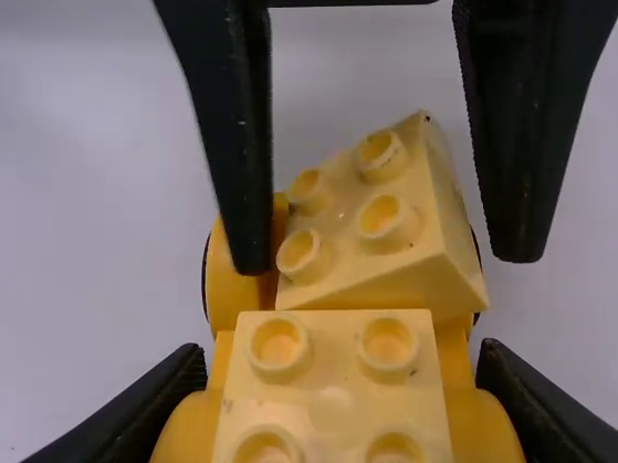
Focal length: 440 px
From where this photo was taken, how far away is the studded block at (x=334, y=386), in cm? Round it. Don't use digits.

Six centimetres.

